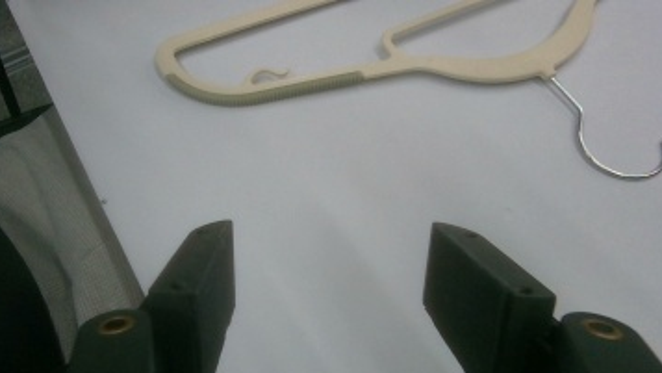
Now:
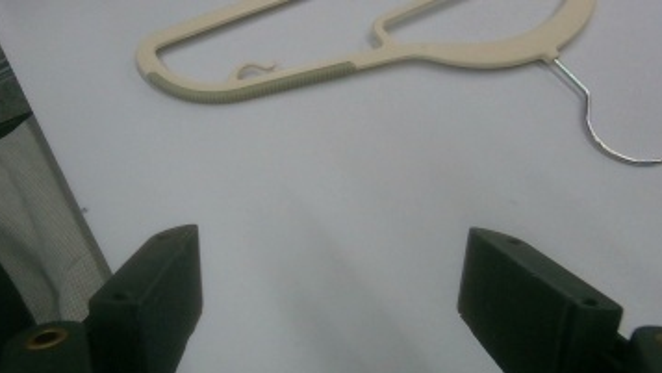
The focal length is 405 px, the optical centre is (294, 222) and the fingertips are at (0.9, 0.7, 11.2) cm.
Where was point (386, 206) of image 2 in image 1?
[388, 210]
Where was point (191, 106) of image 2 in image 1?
[207, 108]
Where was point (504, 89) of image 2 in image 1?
[503, 103]
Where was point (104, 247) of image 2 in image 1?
[122, 238]
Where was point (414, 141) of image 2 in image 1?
[416, 150]
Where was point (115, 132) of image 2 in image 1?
[134, 129]
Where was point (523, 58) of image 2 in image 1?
[522, 75]
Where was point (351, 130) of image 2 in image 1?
[357, 137]
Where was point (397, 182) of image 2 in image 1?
[399, 188]
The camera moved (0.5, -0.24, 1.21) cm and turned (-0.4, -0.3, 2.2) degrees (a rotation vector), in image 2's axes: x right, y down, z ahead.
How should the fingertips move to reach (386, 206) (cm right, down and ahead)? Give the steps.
Match in image 1: (388, 210)
Lens distortion: small
Corrected for the turn = (388, 210) rotated by (0.4, 0.3, -2.2) degrees = (390, 204)
Disparity in x = 390 - 386 = 4 px, too small to triangulate
Depth ≈ 19.6 cm
Right of the camera = (x - centre x) × depth / focal length = (386 - 294) × 19.6 / 405 = 4.5 cm
Down from the camera = (y - centre y) × depth / focal length = (206 - 222) × 19.6 / 405 = -0.8 cm
From the fingertips = (right, down, depth) - fingertips = (4.5, -0.8, 19.6) - (0.9, 0.7, 11.2) = (3.6, -1.5, 8.4) cm
Between the fingers? no
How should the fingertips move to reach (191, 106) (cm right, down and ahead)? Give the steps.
Match in image 1: (207, 108)
Lens distortion: small
Corrected for the turn = (207, 108) rotated by (0.4, 0.3, -2.2) degrees = (205, 108)
Disparity in x = 205 - 191 = 14 px
Pixels from centre = 205 - 294 = -89 px
Depth = (focal length × move right - pixels from centre × move ahead) / disparity = (405 × 0.5 - (-89) × 1.21) / 14 = (202.5 - (-107.69)) / 14 = 310.19 / 14 = 22.2 cm
Right of the camera = (x - centre x) × depth / focal length = (191 - 294) × 22.2 / 405 = -5.6 cm
Down from the camera = (y - centre y) × depth / focal length = (106 - 222) × 22.2 / 405 = -6.4 cm
From the fingertips = (right, down, depth) - fingertips = (-5.6, -6.4, 22.2) - (0.9, 0.7, 11.2) = (-6.5, -7.1, 11.0) cm
Between the fingers? no
